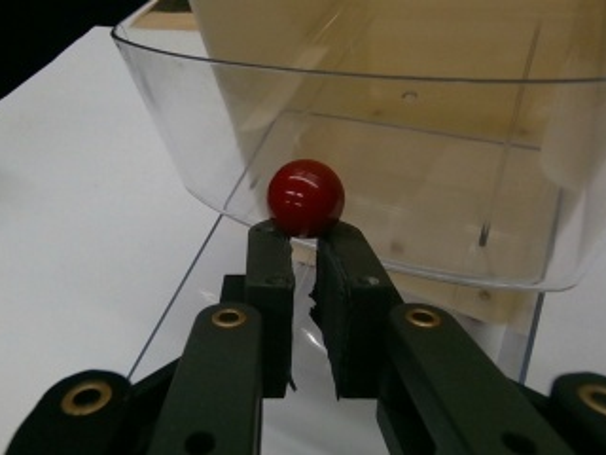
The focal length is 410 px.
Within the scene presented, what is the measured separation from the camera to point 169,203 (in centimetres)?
29.6

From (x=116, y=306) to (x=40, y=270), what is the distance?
0.077 meters

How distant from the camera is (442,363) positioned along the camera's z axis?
0.207ft

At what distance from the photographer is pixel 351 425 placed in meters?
0.187

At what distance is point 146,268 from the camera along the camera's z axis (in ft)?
0.857

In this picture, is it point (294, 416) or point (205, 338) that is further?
point (294, 416)

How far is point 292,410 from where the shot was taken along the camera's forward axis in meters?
0.195

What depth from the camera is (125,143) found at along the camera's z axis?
354mm

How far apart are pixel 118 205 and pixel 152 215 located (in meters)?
0.034

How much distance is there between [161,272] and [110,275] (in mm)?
37

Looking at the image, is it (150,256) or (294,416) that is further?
(150,256)

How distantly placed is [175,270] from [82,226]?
96 mm

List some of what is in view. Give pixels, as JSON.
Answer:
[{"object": "ball", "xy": [303, 196]}]

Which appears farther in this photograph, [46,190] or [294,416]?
[46,190]

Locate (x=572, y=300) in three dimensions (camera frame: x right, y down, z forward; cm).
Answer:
(13.0, 3.5, 21.0)

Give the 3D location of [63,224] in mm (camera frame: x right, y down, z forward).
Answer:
(-183, -2, 300)

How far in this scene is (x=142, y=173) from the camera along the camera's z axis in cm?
32.3

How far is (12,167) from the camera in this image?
0.359 metres
